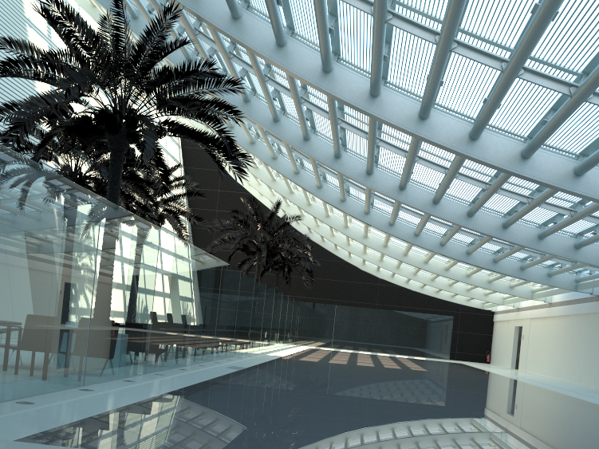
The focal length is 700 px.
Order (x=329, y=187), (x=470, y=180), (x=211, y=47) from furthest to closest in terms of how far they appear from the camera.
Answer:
(x=329, y=187) → (x=211, y=47) → (x=470, y=180)

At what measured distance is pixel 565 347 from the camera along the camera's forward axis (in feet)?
88.3

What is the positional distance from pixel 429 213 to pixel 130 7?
31.2 ft

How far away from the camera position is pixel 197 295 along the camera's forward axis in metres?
15.8

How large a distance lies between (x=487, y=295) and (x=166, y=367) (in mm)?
25444

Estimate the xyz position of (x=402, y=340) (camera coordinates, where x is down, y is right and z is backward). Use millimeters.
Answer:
(6934, 6161, -40963)

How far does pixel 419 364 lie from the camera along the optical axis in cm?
3132

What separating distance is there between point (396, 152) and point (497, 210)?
4.16 m

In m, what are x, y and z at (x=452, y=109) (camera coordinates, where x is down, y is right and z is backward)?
(-2.00, 2.71, -12.64)

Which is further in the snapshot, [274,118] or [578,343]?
[578,343]

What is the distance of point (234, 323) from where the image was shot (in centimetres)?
2070

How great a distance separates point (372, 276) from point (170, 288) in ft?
99.6

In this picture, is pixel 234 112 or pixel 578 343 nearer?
pixel 234 112

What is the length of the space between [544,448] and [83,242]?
641 centimetres

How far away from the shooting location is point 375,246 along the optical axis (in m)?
30.6

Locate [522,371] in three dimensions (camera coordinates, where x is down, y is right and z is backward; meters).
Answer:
(7.11, 10.91, -33.06)

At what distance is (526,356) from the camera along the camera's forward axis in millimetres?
32798

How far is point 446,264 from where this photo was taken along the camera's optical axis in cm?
3019

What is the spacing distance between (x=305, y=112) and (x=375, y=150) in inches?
85.5

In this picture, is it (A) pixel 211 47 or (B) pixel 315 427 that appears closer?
(B) pixel 315 427

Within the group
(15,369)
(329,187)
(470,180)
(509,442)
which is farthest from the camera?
(329,187)

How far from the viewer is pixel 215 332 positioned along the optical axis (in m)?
18.1

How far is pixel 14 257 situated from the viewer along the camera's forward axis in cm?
754
